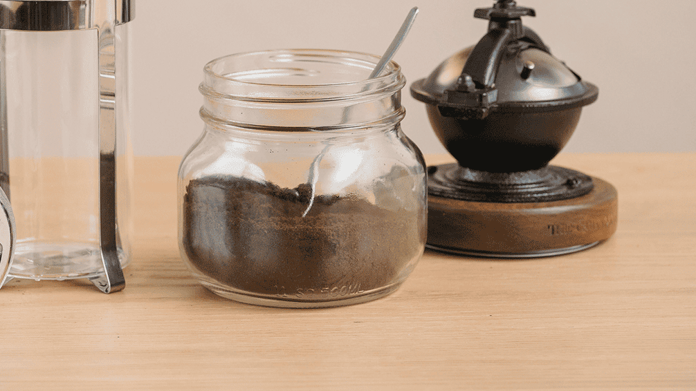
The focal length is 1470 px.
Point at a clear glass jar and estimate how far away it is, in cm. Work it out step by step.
Location: (301, 181)
Edge pixels: (297, 51), (306, 306)
Apparent size = sqrt((306 - 297)**2 + (306 - 51)**2) = 255 px
True size ~ 10.7 cm
Depth = focal length * true size / apparent size = 1470 * 10.7 / 255 = 61.7 cm
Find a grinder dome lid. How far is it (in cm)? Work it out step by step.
Location: (511, 82)
Edge pixels: (416, 82), (596, 88)
Apparent size = sqrt((596 - 416)**2 + (88 - 82)**2) = 180 px
True size ~ 8.4 cm
Depth = focal length * true size / apparent size = 1470 * 8.4 / 180 = 68.6 cm
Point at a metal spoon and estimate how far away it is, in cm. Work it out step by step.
Location: (374, 74)
Edge pixels: (301, 215), (416, 7)
Apparent size = sqrt((416 - 301)**2 + (215 - 7)**2) = 238 px
True size ~ 10.2 cm
Depth = focal length * true size / apparent size = 1470 * 10.2 / 238 = 63.0 cm
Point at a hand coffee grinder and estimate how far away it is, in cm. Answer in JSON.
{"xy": [497, 115], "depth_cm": 67.2}
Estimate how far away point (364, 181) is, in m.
0.612
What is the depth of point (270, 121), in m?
0.620
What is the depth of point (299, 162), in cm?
61.7
